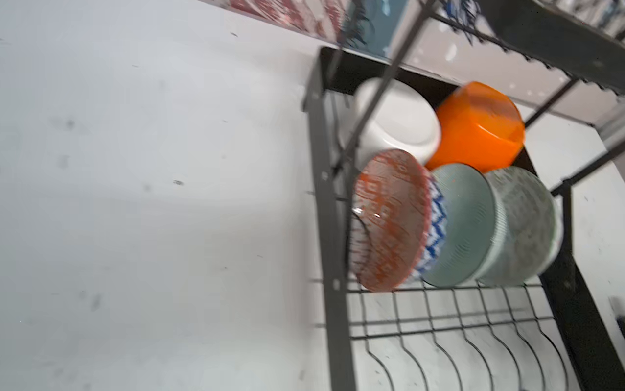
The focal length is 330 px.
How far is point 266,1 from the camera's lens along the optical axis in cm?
50.4

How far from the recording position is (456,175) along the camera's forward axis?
30.4 centimetres

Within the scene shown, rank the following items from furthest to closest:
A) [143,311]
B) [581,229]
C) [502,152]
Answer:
[581,229] → [502,152] → [143,311]

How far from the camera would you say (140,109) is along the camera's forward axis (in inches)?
13.88

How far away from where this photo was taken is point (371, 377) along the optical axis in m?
0.274

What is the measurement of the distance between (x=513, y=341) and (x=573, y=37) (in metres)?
0.311

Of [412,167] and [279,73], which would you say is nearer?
[412,167]

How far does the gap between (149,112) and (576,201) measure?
625 mm

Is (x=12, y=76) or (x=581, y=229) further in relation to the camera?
(x=581, y=229)

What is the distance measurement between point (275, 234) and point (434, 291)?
17.5cm

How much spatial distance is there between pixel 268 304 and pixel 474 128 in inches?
10.56

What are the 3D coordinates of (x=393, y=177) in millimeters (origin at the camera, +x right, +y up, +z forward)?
(79, 16, 307)

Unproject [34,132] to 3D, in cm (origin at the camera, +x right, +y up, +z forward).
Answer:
(-22.4, 4.6, 31.2)

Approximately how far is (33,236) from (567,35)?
0.351 metres

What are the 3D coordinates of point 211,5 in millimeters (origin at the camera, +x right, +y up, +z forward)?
(-124, 225, 463)

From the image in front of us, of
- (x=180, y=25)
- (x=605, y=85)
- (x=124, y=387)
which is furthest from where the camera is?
(x=180, y=25)

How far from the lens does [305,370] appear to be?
0.267m

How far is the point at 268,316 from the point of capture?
0.281 m

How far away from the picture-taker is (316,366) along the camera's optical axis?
0.888 feet

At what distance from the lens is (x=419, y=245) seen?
0.753 ft

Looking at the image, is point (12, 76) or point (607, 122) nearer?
point (12, 76)

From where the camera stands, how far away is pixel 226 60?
42.1cm

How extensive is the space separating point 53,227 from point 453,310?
357 millimetres
